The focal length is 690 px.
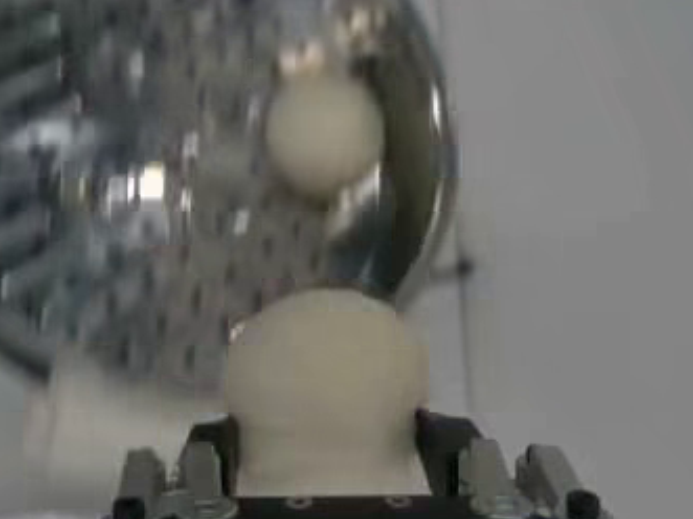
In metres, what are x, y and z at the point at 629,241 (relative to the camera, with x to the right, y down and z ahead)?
(0.205, -0.013, 0.517)

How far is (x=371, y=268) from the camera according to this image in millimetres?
412

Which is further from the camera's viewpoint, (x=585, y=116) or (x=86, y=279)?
(x=585, y=116)

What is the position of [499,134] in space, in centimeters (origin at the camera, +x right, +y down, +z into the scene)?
(14.0, -11.5, 65.3)

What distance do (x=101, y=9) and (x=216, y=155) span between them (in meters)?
0.11

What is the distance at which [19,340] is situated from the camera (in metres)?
0.32

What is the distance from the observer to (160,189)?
380 millimetres

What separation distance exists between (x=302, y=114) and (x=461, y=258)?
307 millimetres

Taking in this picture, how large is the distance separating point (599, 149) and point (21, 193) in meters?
0.42

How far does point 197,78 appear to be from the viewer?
1.340ft

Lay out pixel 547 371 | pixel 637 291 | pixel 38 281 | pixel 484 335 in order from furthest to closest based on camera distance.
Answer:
1. pixel 484 335
2. pixel 547 371
3. pixel 637 291
4. pixel 38 281

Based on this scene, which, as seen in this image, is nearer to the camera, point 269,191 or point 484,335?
point 269,191

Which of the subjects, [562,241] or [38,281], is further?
[562,241]

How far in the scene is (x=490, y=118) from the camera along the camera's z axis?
0.66 m

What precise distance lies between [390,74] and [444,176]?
8.0 cm

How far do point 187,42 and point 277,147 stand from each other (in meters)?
0.09

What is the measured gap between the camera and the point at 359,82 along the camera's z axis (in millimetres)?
420

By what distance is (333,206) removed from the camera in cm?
41.9

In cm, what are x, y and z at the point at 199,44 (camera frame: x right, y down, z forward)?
(-8.9, -13.0, 41.5)

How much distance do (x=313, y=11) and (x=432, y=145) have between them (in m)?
0.12

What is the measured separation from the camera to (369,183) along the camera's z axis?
420mm

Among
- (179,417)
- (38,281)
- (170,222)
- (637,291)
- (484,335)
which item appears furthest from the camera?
(484,335)

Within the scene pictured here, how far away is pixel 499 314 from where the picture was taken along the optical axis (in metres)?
0.61
